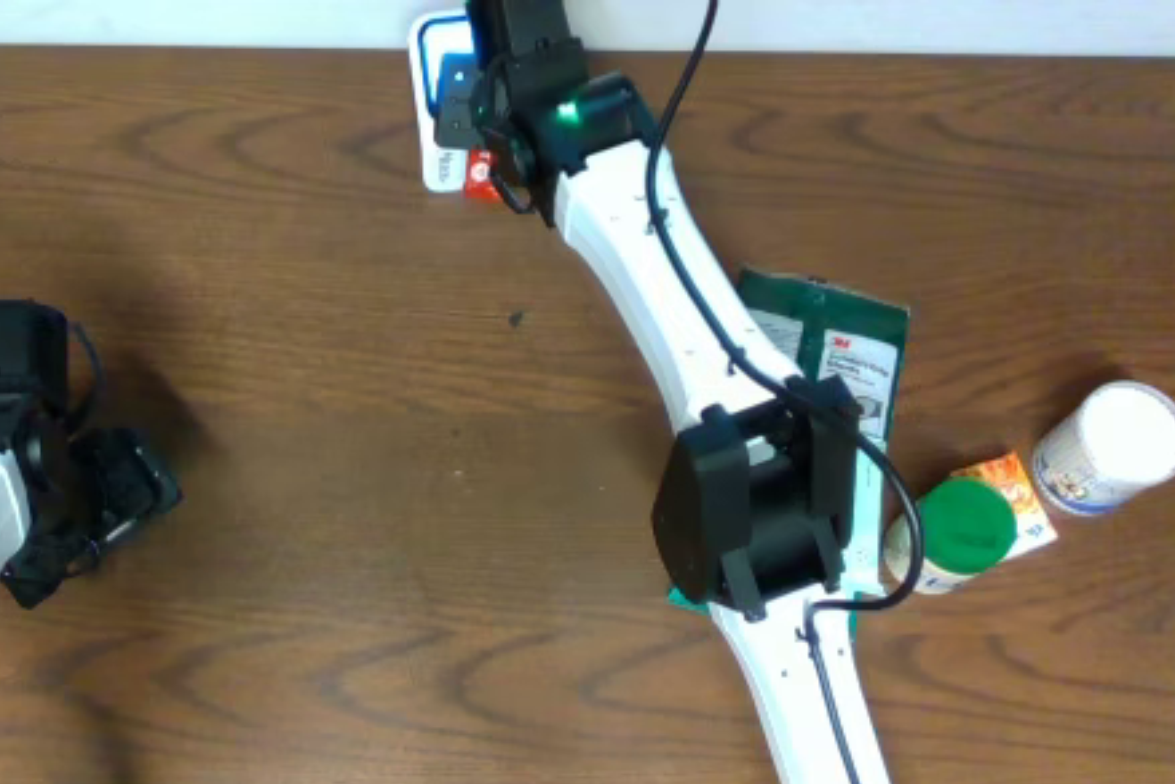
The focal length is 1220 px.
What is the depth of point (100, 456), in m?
0.788
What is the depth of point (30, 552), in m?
0.778
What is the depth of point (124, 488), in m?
0.782
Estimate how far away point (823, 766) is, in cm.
67.5
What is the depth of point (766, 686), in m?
0.680
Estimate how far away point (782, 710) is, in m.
0.674
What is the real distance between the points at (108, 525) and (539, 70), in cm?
38.9
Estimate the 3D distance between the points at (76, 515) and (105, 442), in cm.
7.4
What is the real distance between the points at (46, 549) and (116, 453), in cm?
7.5
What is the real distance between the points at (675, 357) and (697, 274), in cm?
4.8
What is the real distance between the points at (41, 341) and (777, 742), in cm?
47.9
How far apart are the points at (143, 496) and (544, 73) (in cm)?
36.2
